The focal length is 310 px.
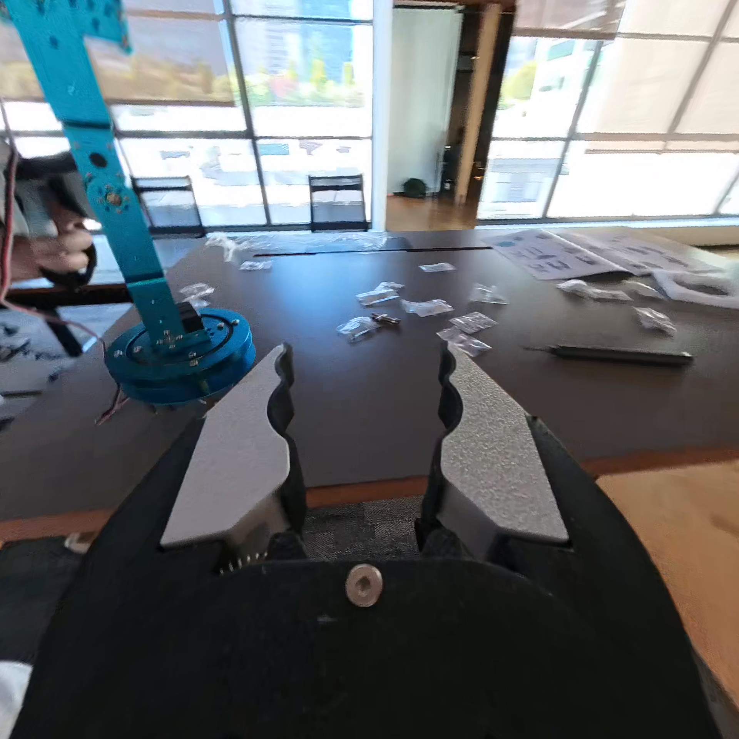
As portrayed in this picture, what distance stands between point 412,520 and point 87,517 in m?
1.218

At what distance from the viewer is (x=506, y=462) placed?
7.6 centimetres

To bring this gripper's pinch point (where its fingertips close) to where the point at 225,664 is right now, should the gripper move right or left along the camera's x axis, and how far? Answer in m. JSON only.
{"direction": "left", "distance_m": 0.018}

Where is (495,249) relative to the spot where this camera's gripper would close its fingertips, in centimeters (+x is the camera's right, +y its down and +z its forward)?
(30.1, -27.2, 58.5)

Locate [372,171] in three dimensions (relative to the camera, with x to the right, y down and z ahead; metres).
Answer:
(0.034, -2.061, 3.226)

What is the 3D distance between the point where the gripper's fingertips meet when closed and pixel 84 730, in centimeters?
13.3

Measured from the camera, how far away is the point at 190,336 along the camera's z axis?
0.878 ft

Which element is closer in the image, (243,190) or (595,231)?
(595,231)

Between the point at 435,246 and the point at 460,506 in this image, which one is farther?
the point at 435,246

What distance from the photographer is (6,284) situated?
0.247 m

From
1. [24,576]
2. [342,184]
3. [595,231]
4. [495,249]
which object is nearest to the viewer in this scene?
[495,249]

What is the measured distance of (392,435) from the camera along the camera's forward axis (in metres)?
0.296

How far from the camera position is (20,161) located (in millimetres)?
273

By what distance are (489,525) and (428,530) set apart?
11.81 inches

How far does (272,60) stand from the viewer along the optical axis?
2724 millimetres

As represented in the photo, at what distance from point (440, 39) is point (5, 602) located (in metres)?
3.906

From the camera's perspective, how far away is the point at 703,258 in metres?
0.703

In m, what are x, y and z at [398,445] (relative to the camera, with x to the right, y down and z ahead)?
(0.027, 0.071, 0.287)

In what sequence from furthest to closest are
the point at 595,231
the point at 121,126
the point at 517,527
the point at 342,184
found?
the point at 121,126, the point at 342,184, the point at 595,231, the point at 517,527

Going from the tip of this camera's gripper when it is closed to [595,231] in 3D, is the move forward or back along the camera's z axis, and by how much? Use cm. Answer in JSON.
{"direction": "forward", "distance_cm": 72.0}

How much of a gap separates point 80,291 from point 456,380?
2.049 metres

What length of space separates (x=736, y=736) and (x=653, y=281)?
1.266 m

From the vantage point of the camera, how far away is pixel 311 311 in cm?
49.0

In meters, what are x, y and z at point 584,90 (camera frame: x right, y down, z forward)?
(2.187, -2.836, 3.148)

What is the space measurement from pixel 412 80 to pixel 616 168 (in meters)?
2.839

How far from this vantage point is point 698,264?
667mm
